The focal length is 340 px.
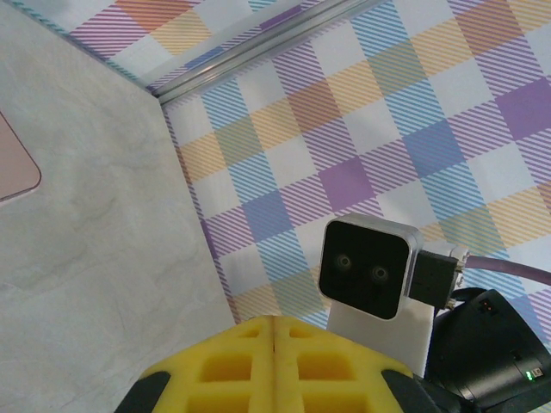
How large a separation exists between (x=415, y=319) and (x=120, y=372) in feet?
1.040

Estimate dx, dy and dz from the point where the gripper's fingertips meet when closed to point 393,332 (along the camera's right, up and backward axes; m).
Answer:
(0.059, -0.026, -0.071)

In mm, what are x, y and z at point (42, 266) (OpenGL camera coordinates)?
(-212, -55, -311)

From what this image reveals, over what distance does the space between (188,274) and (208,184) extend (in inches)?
9.77

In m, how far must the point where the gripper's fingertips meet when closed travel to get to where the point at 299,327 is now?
0.014

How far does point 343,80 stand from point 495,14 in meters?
0.298

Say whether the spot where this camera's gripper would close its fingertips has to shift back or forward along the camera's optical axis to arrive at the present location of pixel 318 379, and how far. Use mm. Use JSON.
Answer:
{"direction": "back", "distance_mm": 21}

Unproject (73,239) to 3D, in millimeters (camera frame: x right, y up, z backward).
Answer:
(-210, -34, -358)

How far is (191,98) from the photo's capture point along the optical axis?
76.5 cm

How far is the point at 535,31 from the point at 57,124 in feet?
2.621

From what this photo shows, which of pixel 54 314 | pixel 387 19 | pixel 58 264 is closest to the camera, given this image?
pixel 54 314

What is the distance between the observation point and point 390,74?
66.8 centimetres

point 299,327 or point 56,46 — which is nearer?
point 299,327

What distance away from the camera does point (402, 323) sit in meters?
0.163

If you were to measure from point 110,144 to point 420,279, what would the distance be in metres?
0.469

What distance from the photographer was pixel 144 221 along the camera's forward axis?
19.55 inches

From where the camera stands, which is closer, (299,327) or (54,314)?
(299,327)

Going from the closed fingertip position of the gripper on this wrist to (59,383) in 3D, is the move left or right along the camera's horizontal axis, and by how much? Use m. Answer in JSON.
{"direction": "left", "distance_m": 0.180}

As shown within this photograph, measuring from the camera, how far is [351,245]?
0.158 meters

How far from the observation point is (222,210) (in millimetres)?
741

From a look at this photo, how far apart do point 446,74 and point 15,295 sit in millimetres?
739

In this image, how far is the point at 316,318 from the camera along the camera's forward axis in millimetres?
687

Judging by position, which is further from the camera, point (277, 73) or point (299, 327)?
point (277, 73)

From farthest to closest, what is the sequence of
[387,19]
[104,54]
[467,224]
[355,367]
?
1. [387,19]
2. [467,224]
3. [104,54]
4. [355,367]

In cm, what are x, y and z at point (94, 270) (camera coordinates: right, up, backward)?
(-19.4, -6.9, -36.9)

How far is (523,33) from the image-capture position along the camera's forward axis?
2.021 feet

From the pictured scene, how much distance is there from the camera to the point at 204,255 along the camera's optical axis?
0.642 meters
